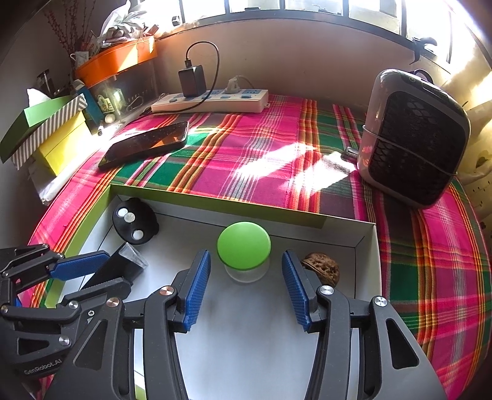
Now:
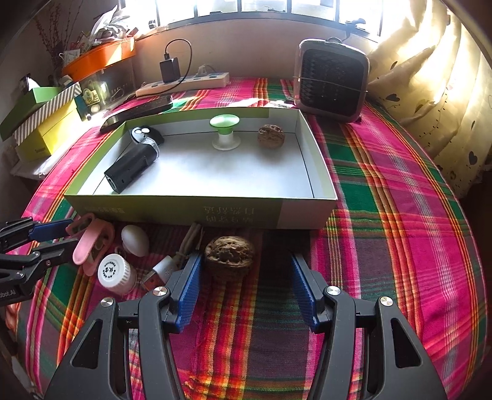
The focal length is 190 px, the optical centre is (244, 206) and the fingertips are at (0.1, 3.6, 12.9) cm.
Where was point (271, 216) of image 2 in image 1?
out of view
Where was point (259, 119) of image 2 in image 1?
[305, 228]
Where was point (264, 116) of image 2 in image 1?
[315, 226]
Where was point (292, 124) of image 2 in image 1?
[356, 239]
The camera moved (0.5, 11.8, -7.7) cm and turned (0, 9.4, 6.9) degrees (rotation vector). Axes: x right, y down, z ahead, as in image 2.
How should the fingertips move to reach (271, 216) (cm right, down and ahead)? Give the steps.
Match in image 1: out of view, so can't triangulate
Depth by eye ≈ 12.7 cm
Right of the camera = (x - centre x) * depth / focal length = (271 - 244) * 12.7 / 190 = 1.8 cm
Down from the camera = (y - centre y) * depth / focal length = (216 - 206) * 12.7 / 190 = 0.7 cm
Offset = (right, down, depth) - fingertips = (1.8, 0.7, 12.7) - (0.1, 3.6, 12.9) = (1.7, -2.9, -0.2) cm
Is that point where the fingertips would close? no
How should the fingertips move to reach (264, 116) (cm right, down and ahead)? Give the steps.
Match in image 1: (315, 226)
Lens distortion: too large to triangulate
Depth by eye ≈ 21.1 cm
Right of the camera ≈ 2.5 cm
Down from the camera ≈ -10.8 cm
Offset = (right, down, depth) - fingertips = (2.5, -10.8, 21.1) - (0.1, 3.6, 12.9) = (2.4, -14.4, 8.2) cm
Is that point where the fingertips would close? no
